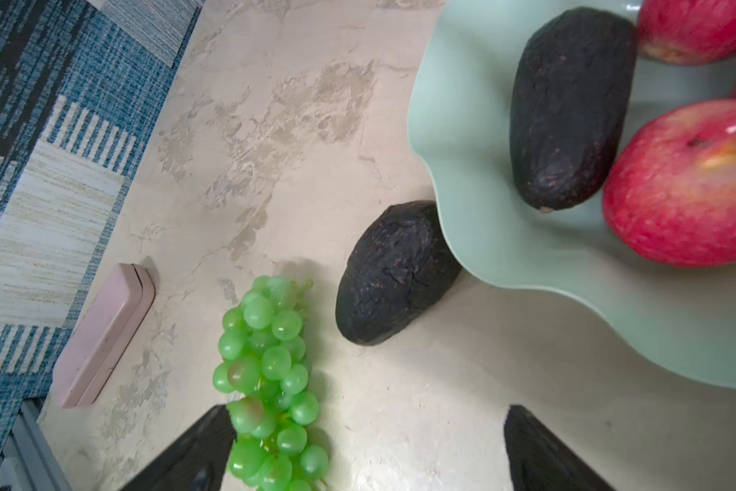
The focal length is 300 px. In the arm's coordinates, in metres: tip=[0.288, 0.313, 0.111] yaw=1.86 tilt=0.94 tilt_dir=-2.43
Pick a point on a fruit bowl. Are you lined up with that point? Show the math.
Fruit bowl: pixel (710, 323)
Spot straight below the gripper: (445, 403)
Error right in the image ~ 0.101 m
Error up in the image ~ 0.028 m
Image right, in the arm's axes = (cos(yaw), sin(yaw)) = (cos(1.86), sin(1.86)) = (-0.285, 0.958)
Image up, in the arm's axes = (-sin(yaw), cos(yaw)) = (-0.958, -0.285)
Move = error right * image right + error up * image up = 0.101 * (-0.285, 0.958) + 0.028 * (-0.958, -0.285) = (-0.056, 0.089) m
New position = tip + move = (0.288, 0.313) + (-0.056, 0.089) = (0.232, 0.402) m
Distance to move = sqrt((-0.056)**2 + 0.089**2) = 0.105 m
Lined up (within 0.02 m)? 0.105 >= 0.02, so no
